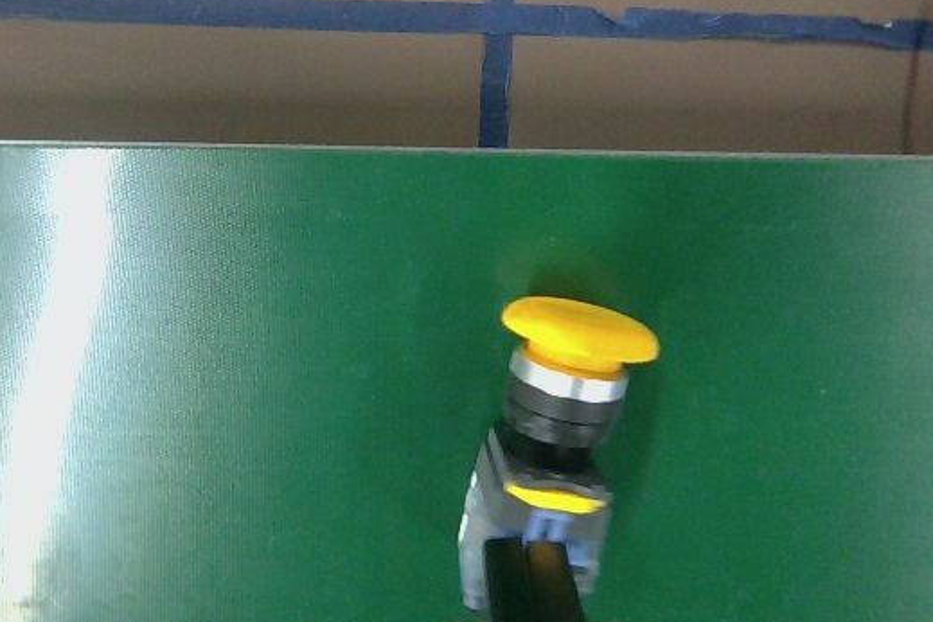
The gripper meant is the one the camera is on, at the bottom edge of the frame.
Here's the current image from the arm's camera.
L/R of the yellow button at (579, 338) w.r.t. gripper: Right.
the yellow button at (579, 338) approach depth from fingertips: 5.5 centimeters.
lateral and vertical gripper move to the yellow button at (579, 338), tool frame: Right by 1.8 centimeters and up by 4.1 centimeters.
